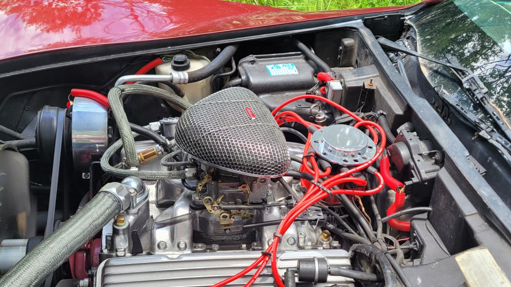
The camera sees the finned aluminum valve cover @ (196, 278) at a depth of 103.5 cm.
